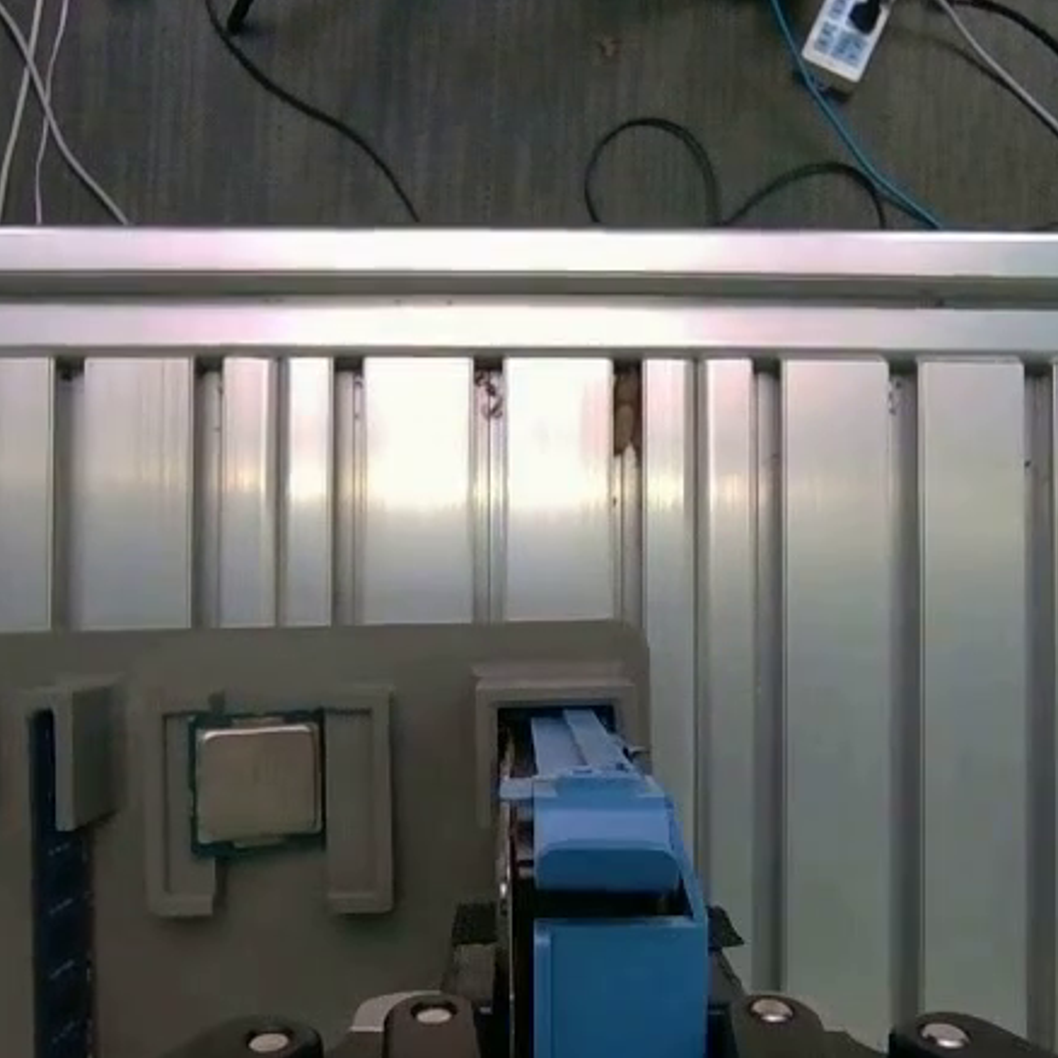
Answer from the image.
The z-distance from the camera to the blue bracket at x=621, y=974 is 117 mm.
The square silver chip has a width of 32 mm.
The distance from the camera to the power strip is 1118 mm.
The square silver chip has a depth from the camera of 254 mm.
